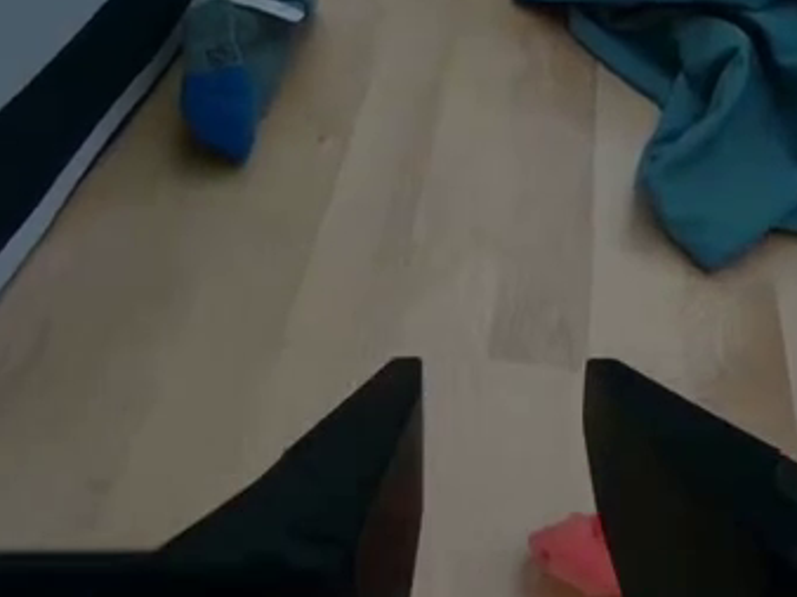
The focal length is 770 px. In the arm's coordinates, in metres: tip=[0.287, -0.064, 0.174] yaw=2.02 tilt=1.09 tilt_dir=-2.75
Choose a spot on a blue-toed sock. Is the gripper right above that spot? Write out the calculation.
Blue-toed sock: pixel (239, 41)
Where the gripper would land: below the image
Error right in the image ≈ -0.099 m
Error up in the image ≈ 0.288 m
Image right, in the arm's axes = (cos(yaw), sin(yaw)) = (cos(2.02), sin(2.02)) = (-0.434, 0.901)
Image up, in the arm's axes = (-sin(yaw), cos(yaw)) = (-0.901, -0.434)
Move = error right × image right + error up × image up = -0.099 × (-0.434, 0.901) + 0.288 × (-0.901, -0.434) = (-0.217, -0.214) m
Target = tip + move = (0.287, -0.064) + (-0.217, -0.214) = (0.070, -0.278) m
Distance to move = √((-0.217)² + (-0.214)²) = 0.305 m
Lined up (within 0.02 m)? 0.305 ≥ 0.02, so no
